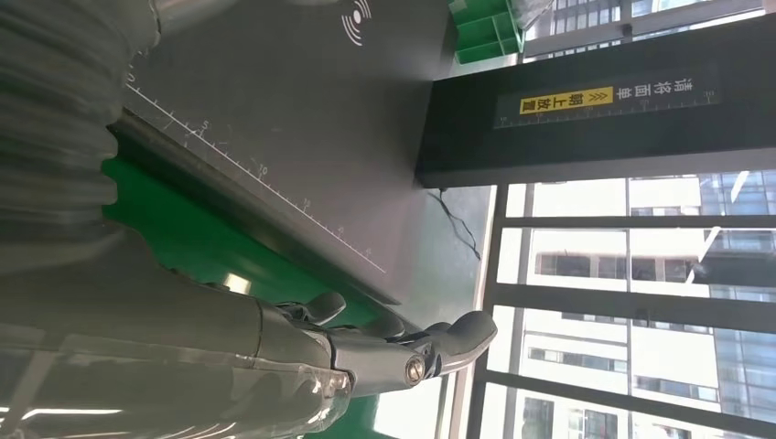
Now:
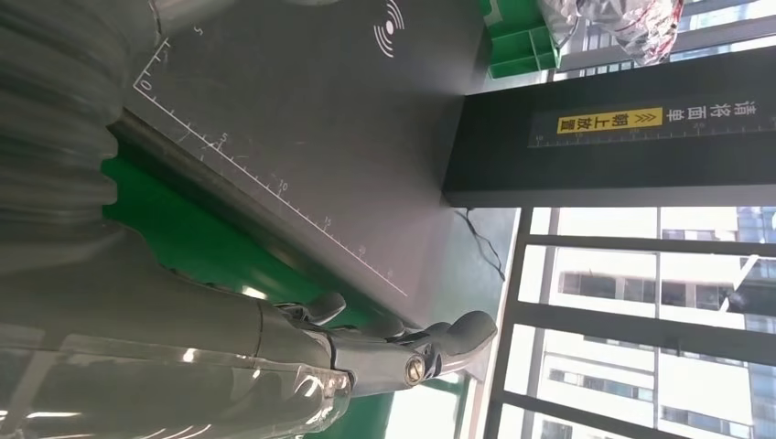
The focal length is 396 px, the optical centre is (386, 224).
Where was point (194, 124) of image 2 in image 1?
[175, 112]
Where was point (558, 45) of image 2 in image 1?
[521, 30]
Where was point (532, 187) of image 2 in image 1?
[498, 165]
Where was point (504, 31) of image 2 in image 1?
[469, 18]
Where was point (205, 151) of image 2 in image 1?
[188, 138]
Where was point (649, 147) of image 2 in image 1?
[602, 123]
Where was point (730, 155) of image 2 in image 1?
[671, 127]
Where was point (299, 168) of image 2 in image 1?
[277, 153]
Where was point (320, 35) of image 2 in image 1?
[291, 26]
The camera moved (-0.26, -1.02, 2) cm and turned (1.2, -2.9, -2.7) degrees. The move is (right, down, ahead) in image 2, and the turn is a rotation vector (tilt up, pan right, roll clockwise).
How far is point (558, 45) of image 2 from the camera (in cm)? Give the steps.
Match in image 1: (521, 30)
Lens distortion: small
Without the rotation = (521, 30) rotated by (-1.2, 2.9, 2.7) degrees = (551, 44)
Disparity in x = 551 - 558 = -7 px, too small to triangulate
Depth ≈ 51.0 cm
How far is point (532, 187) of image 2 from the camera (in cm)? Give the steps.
Match in image 1: (498, 165)
Lens distortion: small
Without the rotation = (498, 165) rotated by (-1.2, 2.9, 2.7) degrees = (522, 178)
Disparity in x = 522 - 532 = -10 px
Pixels from centre = 522 - 386 = 136 px
Depth = (focal length * move right - pixels from centre * move ahead) / disparity = (396 * (-0.26) - 136 * 2) / (-10) = (-102.96 - 272) / (-10) = -374.96 / (-10) = 37.5 cm
